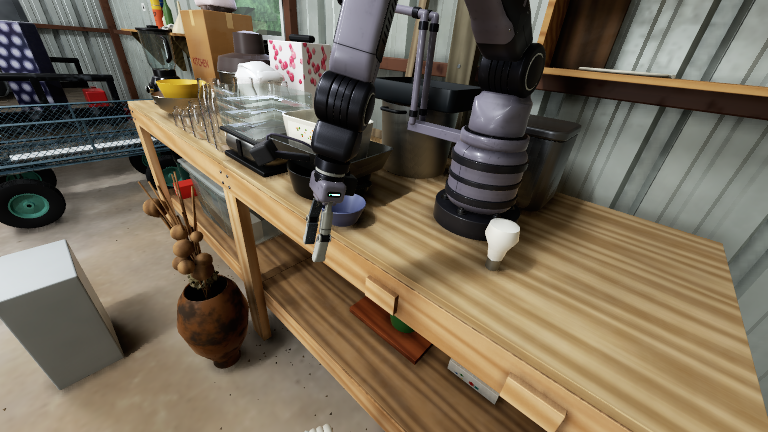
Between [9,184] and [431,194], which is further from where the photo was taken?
[9,184]

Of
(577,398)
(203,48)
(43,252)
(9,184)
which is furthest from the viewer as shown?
(9,184)

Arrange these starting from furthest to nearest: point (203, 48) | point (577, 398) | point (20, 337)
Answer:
point (203, 48)
point (20, 337)
point (577, 398)

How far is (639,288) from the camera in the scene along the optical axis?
21.95 inches

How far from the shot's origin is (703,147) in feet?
2.573

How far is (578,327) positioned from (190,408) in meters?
1.336

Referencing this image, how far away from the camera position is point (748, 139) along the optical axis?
727 millimetres

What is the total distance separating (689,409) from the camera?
1.192 ft

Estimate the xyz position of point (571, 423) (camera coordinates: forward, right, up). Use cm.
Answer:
(40.3, 25.8, -28.5)

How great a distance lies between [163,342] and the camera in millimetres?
1333

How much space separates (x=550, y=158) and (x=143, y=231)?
249.1 cm

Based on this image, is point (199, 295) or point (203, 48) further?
point (203, 48)

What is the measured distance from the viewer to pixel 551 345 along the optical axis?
1.415 feet

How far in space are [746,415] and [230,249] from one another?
5.405 ft

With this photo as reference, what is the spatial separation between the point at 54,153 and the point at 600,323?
3091mm

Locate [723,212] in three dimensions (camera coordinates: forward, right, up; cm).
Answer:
(80.0, 92.4, 1.0)

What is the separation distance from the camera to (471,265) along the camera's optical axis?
58.3 cm

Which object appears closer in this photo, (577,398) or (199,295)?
(577,398)

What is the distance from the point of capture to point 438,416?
863mm

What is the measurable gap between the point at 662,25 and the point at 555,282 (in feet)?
2.518

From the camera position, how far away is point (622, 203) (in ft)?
3.168

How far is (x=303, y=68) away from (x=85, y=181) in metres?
2.714

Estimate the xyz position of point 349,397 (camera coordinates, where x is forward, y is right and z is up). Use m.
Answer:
(1.181, -0.139, -0.730)
